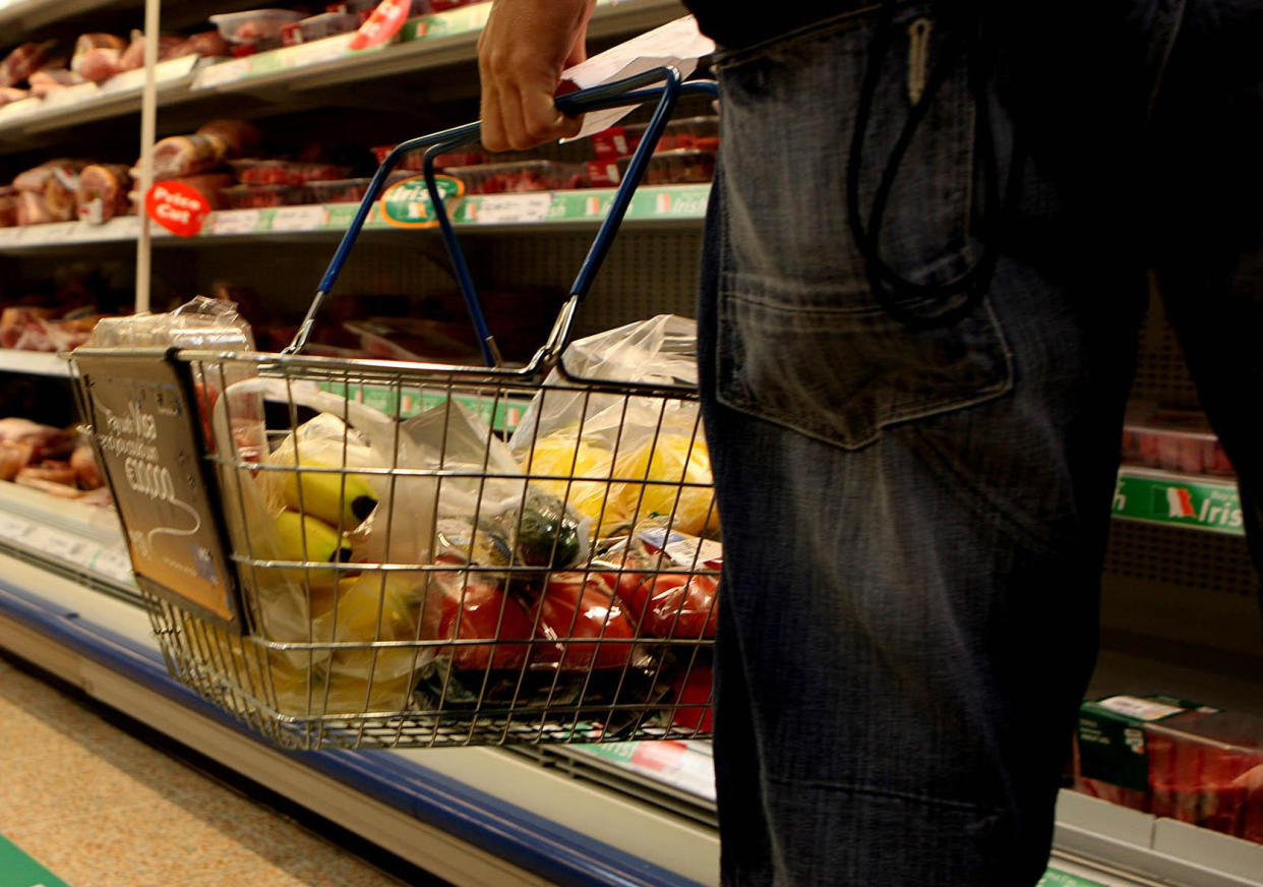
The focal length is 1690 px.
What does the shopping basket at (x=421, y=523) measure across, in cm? About 38.2 cm
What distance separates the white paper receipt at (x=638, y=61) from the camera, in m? About 1.038 m
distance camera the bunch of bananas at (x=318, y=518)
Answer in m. About 1.045 m
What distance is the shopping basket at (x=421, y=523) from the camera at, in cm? About 102.7 cm
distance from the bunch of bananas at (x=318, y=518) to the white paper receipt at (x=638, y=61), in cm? About 34.3 cm
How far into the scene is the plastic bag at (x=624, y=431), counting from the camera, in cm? About 124.9 cm
